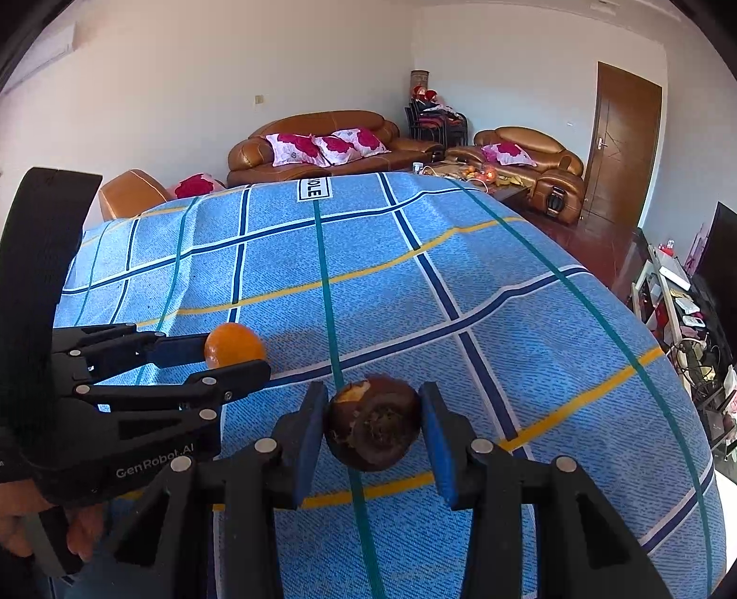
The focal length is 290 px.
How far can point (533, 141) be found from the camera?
8.425 feet

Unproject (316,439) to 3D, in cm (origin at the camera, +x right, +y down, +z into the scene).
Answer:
(-1.8, 4.7, 8.8)

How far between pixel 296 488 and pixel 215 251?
0.258 m

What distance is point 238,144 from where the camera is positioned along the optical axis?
7.045ft

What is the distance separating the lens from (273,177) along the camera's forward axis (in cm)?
187.9

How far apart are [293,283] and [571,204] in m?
2.916

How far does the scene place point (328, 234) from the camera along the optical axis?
10.35 inches

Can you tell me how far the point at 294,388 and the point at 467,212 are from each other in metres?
0.202

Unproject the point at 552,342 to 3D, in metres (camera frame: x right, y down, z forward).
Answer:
(0.096, 0.021, 0.128)

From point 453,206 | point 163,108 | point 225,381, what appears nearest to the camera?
point 225,381

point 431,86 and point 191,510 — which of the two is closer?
point 191,510

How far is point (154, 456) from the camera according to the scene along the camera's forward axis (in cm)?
6.3

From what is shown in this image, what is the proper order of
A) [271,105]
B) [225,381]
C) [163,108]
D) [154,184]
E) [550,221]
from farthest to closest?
[550,221], [271,105], [163,108], [154,184], [225,381]

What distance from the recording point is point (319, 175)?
198.7 centimetres

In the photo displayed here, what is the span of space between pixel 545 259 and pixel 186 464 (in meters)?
0.216

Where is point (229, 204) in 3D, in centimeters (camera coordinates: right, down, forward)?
(-15.3, -10.7, 28.5)

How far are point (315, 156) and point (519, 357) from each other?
2374mm

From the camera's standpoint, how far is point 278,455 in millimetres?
68

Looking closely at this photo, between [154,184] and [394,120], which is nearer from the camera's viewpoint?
[154,184]

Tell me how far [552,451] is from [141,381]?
10.10 inches

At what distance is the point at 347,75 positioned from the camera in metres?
2.602

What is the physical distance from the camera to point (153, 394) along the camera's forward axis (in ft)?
0.287

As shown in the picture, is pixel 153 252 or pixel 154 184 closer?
pixel 153 252
